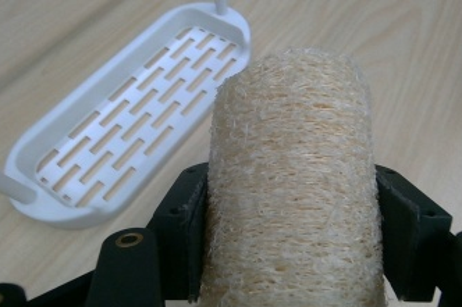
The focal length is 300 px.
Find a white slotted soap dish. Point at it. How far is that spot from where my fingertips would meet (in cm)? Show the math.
Where the fingertips would meet: at (286, 186), depth: about 11.4 cm
White slotted soap dish: at (91, 152), depth: about 17.0 cm
Ahead = object depth - fingertip depth = 17.0 - 11.4 = 5.6 cm
Right of the fingertips: about -10.5 cm
Down from the fingertips: about -1.6 cm
Straight-line distance = sqrt(ahead^2 + right^2 + down^2) = sqrt(5.6^2 + (-10.5)^2 + (-1.6)^2) = 12.0 cm
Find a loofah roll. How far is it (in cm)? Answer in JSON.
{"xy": [294, 271], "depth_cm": 5.3}
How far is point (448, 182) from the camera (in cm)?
16.3
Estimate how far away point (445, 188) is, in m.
0.16
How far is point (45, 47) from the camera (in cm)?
20.9
